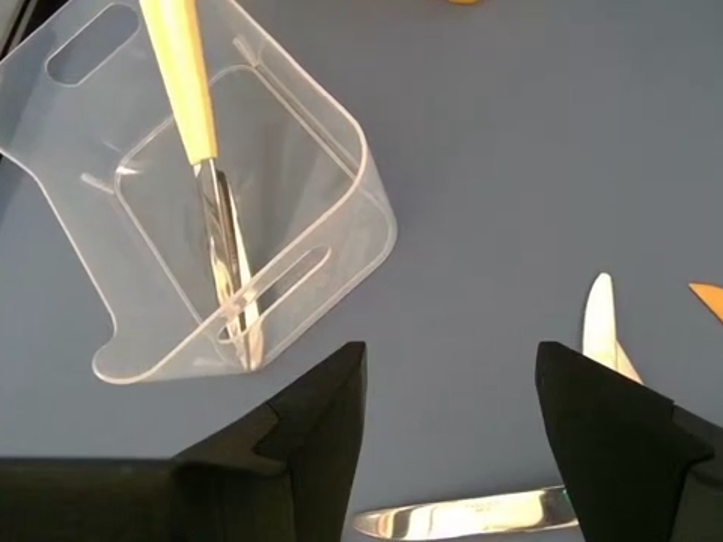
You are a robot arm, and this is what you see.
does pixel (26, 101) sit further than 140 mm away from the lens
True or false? True
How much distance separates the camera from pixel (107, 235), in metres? 0.308
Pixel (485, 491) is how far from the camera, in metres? 0.212
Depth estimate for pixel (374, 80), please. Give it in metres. 0.290
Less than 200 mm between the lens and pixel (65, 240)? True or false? False
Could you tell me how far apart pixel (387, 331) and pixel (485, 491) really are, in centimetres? 8.7
